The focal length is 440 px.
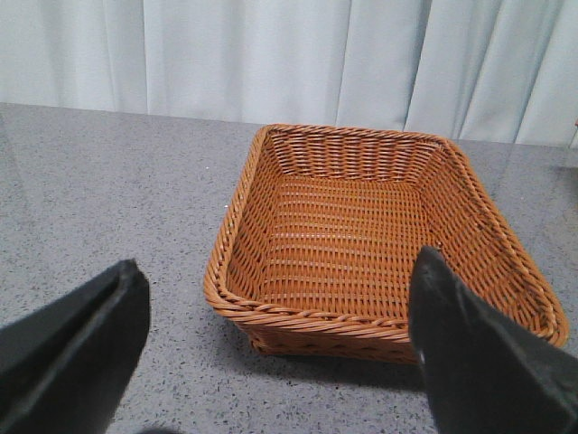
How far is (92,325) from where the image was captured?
81 mm

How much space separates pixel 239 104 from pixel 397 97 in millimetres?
260

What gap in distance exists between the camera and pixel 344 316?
0.28 meters

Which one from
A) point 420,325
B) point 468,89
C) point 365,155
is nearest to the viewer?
point 420,325

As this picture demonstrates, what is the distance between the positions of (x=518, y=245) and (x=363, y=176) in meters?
0.24

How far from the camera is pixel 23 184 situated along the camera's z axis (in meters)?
0.53

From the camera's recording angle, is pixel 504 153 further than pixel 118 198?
Yes

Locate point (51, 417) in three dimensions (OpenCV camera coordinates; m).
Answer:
(-0.037, 0.034, 0.069)

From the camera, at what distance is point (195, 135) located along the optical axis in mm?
696

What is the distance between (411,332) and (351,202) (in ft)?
1.36

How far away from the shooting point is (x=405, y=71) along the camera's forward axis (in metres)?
0.70

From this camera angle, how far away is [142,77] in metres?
0.72

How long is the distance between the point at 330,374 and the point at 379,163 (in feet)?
1.02

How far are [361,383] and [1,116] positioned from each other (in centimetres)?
69.7

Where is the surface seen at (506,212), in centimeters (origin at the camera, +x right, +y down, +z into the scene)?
(26.4, 1.8, 54.4)

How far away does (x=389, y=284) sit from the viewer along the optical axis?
0.40 metres

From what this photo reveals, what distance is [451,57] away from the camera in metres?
0.68

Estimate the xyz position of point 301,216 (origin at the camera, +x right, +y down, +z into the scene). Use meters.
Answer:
(0.013, 0.022, 0.485)

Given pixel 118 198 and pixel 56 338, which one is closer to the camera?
pixel 56 338

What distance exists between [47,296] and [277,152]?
11.80 inches

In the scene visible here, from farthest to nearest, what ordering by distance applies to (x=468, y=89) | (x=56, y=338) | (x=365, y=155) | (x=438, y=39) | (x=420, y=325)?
(x=468, y=89) → (x=438, y=39) → (x=365, y=155) → (x=420, y=325) → (x=56, y=338)

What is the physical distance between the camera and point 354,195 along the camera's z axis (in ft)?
1.75

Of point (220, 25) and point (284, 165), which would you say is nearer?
point (284, 165)
